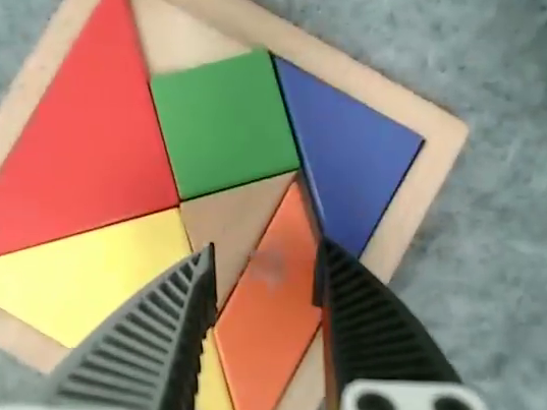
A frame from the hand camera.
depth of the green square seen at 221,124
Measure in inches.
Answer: Its depth is about 5.2 inches.
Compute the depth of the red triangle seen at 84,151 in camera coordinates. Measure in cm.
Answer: Roughly 13.1 centimetres from the viewpoint.
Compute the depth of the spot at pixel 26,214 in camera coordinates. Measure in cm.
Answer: The depth is 13.0 centimetres.
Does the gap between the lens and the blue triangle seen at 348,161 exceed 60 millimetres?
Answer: yes
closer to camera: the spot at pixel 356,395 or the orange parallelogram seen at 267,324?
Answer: That would be the spot at pixel 356,395.
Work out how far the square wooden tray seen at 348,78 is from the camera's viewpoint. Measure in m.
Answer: That's 0.133 metres.
